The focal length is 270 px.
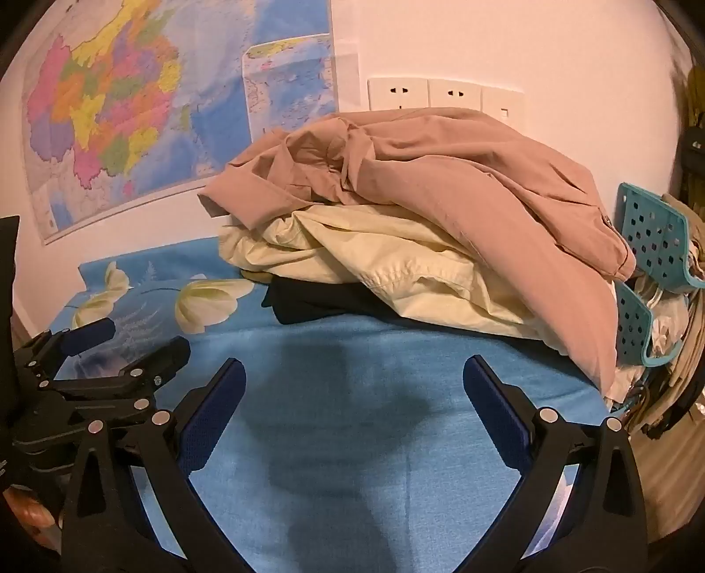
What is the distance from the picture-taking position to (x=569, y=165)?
0.237 metres

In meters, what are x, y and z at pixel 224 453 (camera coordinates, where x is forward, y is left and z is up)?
(0.178, 0.108, -0.144)

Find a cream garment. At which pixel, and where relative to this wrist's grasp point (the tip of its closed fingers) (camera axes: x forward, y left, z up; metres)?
[397, 269], offset (0.071, -0.033, 0.047)

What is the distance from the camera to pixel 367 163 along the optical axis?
0.233 metres

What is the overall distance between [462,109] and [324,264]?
0.968 feet

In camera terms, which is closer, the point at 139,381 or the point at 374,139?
the point at 139,381

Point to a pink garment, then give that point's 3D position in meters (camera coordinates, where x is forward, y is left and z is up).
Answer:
[463,176], at (0.197, -0.091, 0.087)

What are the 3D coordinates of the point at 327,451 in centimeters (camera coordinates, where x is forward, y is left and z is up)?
(18.4, 1.9, -13.2)

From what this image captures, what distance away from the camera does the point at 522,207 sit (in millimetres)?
201

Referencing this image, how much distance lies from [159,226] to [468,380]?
547 mm

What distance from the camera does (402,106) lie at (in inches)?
12.56

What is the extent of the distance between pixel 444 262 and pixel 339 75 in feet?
1.011

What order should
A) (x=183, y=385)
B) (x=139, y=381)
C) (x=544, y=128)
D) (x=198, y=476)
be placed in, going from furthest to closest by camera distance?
1. (x=544, y=128)
2. (x=183, y=385)
3. (x=198, y=476)
4. (x=139, y=381)

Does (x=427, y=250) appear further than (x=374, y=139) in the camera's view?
No

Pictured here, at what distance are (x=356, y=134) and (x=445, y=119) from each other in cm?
10.9

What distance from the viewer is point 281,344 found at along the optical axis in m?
0.286

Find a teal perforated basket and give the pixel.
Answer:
(652,247)

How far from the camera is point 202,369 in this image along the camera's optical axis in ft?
0.842

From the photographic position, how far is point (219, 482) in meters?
0.155

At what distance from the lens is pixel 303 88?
1.011 ft

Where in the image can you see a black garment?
[317,300]
